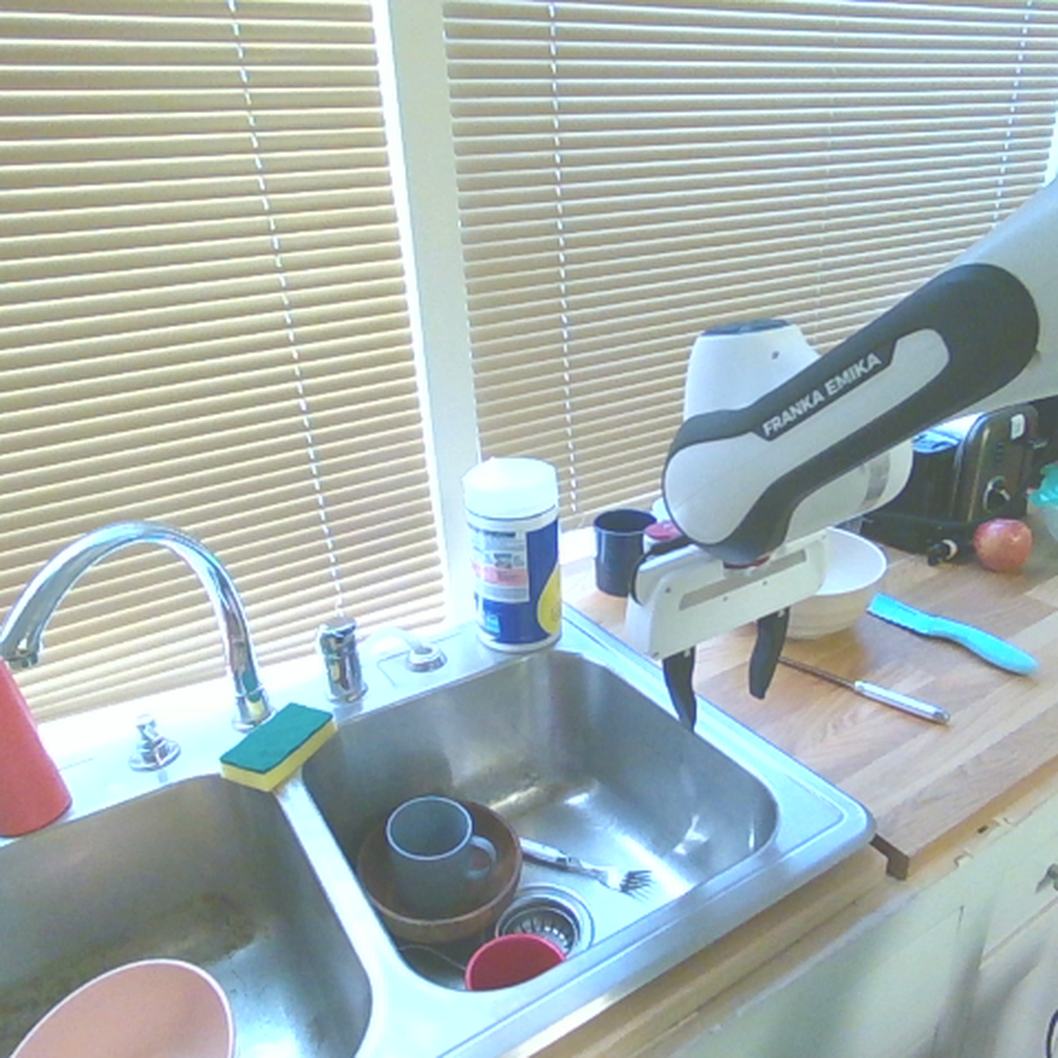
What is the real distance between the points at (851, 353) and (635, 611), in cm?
30.0
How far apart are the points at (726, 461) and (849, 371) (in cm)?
9.6
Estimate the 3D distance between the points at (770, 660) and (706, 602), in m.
0.12
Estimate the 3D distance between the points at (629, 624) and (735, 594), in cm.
9.4
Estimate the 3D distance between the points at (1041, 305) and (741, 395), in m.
0.25
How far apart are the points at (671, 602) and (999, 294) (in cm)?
34.7
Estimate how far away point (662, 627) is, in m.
0.69
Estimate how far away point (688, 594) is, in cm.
69.6
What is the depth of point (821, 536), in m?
0.74
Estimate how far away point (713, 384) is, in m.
0.63
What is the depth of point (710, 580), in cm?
70.4
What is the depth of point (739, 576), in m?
0.72
